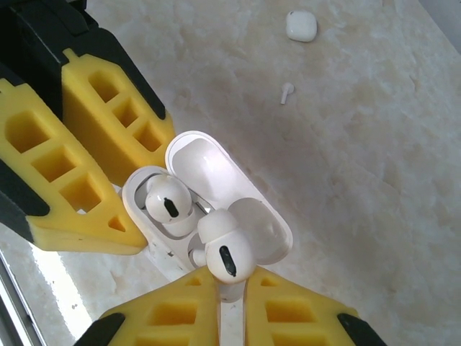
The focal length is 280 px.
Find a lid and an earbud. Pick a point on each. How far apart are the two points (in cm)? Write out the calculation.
Lid: at (197, 158), depth ≈ 10.6 cm
Earbud: at (168, 200), depth ≈ 9.3 cm
Gap in the image plane ≈ 1.6 cm
Depth gap = 10.6 − 9.3 = 1.3 cm
Distance = √(gap in the image plane² + depth gap²) = √(1.6² + 1.3²) = 2.1 cm
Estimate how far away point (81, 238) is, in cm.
8.9
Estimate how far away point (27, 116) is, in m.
0.09
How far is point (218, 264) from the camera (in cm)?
7.9
